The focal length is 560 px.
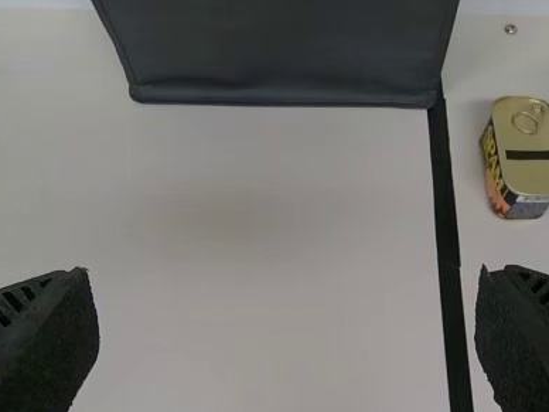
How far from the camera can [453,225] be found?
475 millimetres

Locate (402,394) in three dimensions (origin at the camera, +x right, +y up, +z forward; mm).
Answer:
(98, -144, 410)

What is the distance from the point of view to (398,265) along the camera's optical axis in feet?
1.512

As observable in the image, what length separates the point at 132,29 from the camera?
0.487 meters

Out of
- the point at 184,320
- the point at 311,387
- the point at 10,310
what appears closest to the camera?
the point at 10,310

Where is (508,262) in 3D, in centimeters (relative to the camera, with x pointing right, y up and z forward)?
(20.0, -4.8, 45.7)

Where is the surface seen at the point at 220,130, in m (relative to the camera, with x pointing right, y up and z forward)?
(-0.050, 0.070, 0.539)

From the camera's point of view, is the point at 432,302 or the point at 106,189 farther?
the point at 106,189

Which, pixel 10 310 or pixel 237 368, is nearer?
pixel 10 310

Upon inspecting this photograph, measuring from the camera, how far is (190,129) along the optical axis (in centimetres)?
54.2

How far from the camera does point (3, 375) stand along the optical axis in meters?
0.082

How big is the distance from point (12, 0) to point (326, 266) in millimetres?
444

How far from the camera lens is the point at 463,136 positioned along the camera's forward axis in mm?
520

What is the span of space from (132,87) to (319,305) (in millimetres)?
280

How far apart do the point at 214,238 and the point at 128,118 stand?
15.7 cm

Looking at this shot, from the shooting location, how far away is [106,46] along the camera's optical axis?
1.968 feet

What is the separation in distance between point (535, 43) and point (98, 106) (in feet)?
1.475

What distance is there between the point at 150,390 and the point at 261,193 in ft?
0.623

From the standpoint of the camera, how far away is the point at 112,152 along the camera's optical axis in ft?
1.759

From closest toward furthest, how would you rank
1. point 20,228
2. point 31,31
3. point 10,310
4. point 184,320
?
1. point 10,310
2. point 184,320
3. point 20,228
4. point 31,31

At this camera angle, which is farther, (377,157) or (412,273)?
(377,157)

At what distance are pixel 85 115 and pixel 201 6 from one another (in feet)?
0.572

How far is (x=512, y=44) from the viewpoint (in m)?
0.572
